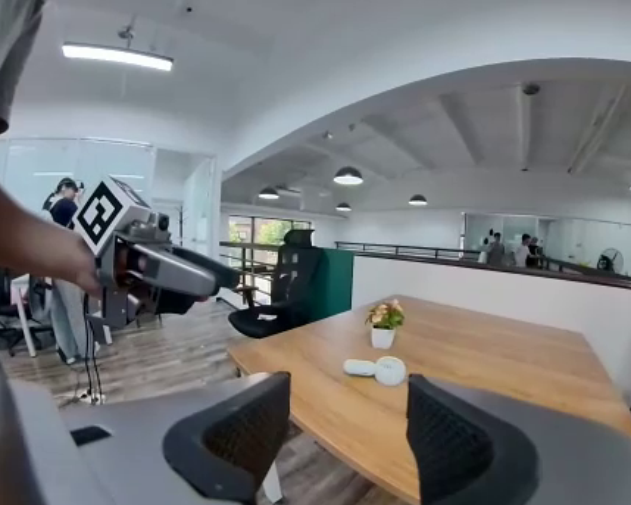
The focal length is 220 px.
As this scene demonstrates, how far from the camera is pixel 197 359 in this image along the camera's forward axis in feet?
6.170

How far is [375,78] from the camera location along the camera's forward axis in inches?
56.13

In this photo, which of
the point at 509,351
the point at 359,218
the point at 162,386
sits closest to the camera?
the point at 509,351

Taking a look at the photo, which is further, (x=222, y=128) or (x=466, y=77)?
(x=222, y=128)

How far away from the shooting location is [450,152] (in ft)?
15.516

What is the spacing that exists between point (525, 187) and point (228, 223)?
777.6cm

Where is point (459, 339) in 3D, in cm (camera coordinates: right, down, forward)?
(50.1, 30.7, 64.3)

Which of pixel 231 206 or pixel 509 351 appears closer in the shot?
pixel 509 351

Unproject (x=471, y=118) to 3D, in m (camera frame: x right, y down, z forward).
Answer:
(2.879, -2.666, 3.291)

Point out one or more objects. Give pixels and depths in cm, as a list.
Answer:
- fan (378,370): 45.6 cm

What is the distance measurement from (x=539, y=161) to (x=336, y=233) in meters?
6.263

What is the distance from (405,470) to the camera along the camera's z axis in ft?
0.731

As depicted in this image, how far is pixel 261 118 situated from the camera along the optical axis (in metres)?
2.780

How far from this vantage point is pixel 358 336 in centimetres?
70.5

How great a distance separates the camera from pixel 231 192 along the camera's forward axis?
219.87 inches

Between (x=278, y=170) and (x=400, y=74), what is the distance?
501.8 centimetres

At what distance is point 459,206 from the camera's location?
5.362m

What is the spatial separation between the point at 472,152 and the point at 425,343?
19.278 feet
